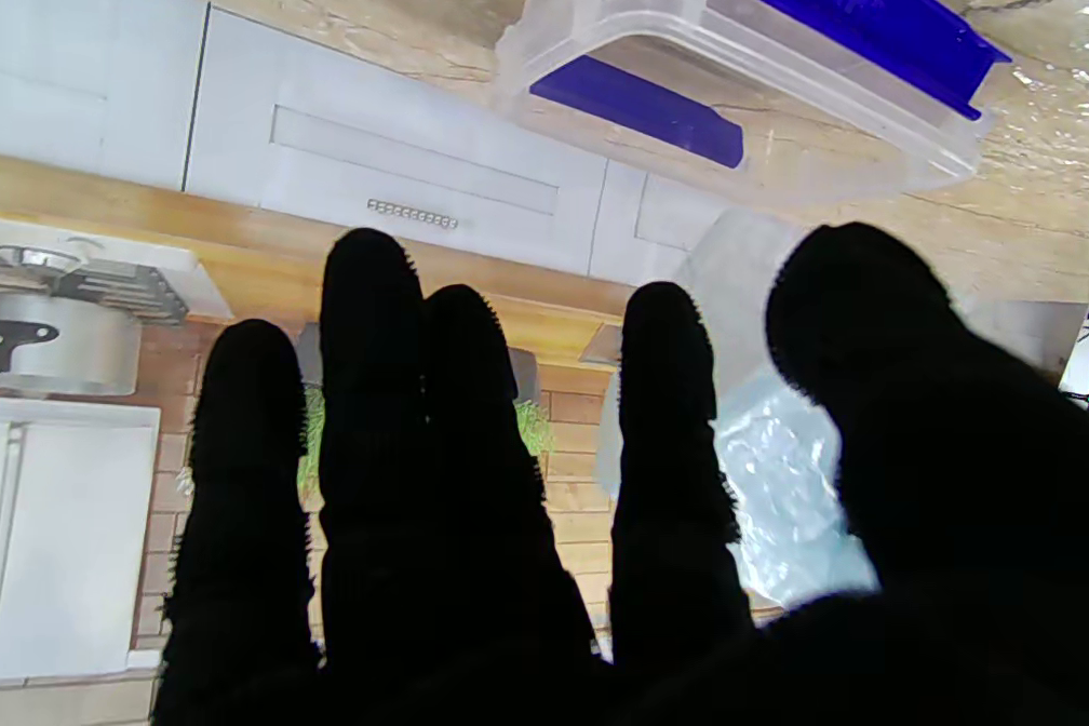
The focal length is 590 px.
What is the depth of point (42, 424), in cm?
39.0
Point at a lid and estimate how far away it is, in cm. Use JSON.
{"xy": [770, 57], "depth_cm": 20.0}
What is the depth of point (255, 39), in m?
0.414
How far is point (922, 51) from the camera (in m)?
0.226
